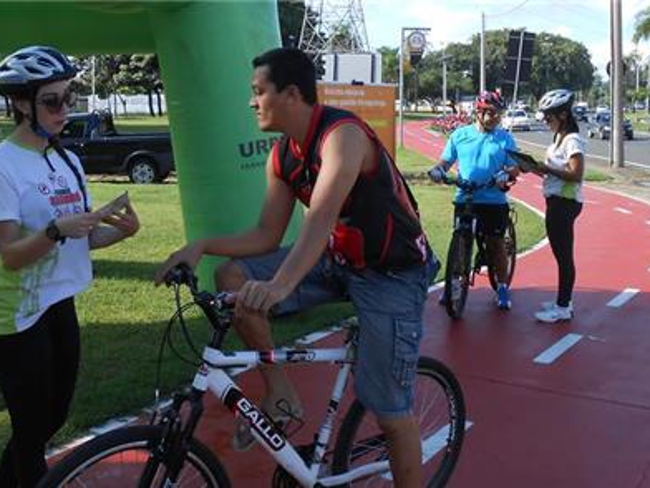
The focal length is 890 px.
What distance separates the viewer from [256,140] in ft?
22.0

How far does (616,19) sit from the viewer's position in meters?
23.9

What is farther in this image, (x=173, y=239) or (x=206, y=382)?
(x=173, y=239)

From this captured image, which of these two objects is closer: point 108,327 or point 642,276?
point 108,327

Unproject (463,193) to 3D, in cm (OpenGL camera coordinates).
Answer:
(112, 41, -725)

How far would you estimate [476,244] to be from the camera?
7.65 metres

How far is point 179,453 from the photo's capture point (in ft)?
9.03

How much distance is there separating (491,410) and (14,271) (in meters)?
3.02

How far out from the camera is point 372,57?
61.0 ft

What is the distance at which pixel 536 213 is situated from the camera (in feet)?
48.1

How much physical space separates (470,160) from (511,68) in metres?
13.0

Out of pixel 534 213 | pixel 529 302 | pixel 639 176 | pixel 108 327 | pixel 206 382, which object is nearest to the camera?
pixel 206 382

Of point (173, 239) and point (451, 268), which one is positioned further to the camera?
point (173, 239)

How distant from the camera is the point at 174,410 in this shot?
274 cm

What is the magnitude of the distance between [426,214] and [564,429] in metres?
9.38

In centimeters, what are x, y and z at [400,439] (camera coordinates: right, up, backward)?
(27, -71, -323)

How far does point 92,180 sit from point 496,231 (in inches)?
606

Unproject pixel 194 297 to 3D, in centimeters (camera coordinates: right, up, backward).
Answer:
(-41, -17, -279)

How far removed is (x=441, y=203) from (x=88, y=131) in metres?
9.12

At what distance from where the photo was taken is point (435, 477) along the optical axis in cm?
393

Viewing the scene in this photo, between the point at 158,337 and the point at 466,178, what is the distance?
2.76 m

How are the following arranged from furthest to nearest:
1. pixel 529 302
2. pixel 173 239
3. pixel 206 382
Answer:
pixel 173 239 → pixel 529 302 → pixel 206 382

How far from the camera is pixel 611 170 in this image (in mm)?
24725
